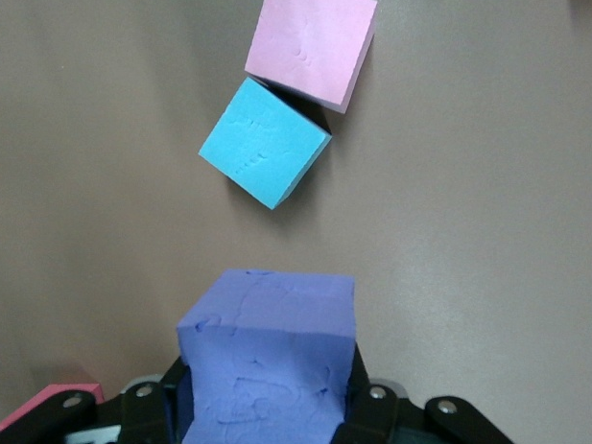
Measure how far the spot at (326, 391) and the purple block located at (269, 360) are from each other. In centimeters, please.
2.2 cm
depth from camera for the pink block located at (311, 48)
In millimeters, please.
217 mm
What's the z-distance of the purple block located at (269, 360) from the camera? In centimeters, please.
12.2 cm
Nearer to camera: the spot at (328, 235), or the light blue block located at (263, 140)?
The light blue block located at (263, 140)
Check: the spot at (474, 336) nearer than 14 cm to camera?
No
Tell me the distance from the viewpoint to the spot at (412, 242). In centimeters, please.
29.1 cm
